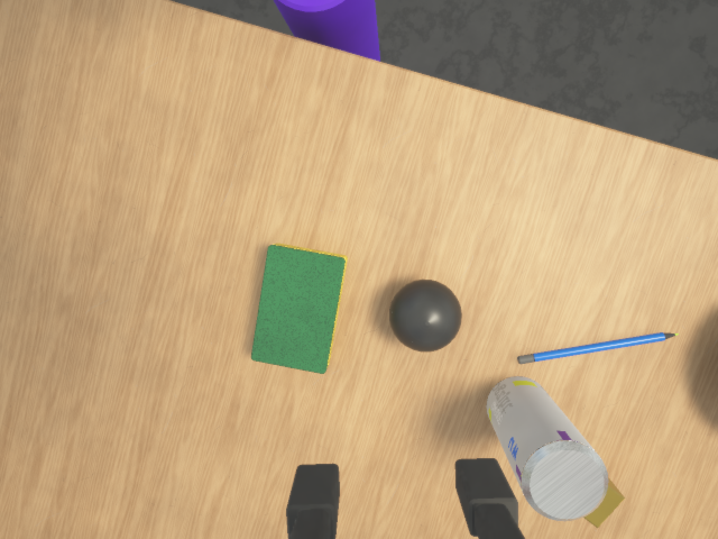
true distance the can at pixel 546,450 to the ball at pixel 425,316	4.8 inches.
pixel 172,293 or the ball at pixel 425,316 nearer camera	The ball at pixel 425,316.
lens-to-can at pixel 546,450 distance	12.7 inches.
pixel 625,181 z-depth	16.9 inches.
